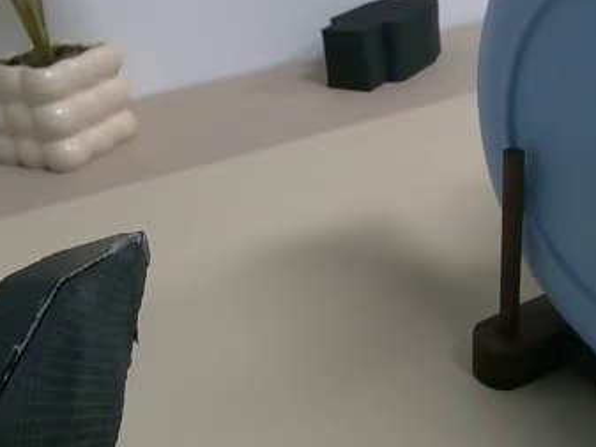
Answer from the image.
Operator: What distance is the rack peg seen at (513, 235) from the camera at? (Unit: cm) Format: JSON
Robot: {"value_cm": 24.7}
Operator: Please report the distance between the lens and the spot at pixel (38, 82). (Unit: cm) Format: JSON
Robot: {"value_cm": 49.8}
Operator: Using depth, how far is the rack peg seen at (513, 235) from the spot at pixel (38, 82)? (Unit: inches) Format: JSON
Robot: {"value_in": 14.8}
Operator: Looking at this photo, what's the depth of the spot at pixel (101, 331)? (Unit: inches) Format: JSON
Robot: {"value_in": 3.3}
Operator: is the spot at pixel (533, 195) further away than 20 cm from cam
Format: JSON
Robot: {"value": true}
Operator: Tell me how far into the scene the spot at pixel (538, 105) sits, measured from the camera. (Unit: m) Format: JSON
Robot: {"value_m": 0.225}
